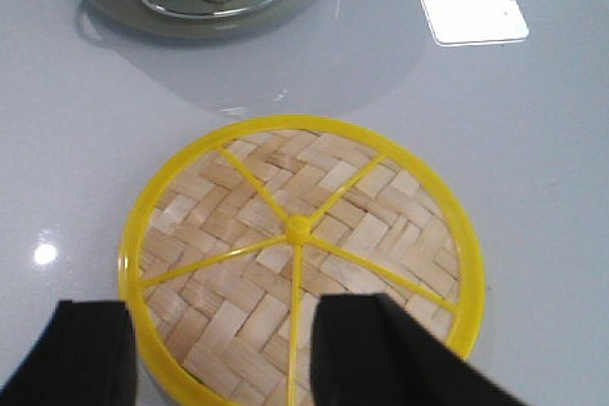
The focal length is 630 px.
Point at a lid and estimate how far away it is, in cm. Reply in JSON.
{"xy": [281, 212], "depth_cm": 38.5}
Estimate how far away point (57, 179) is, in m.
0.454
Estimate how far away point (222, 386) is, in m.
0.345
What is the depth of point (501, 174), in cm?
44.5
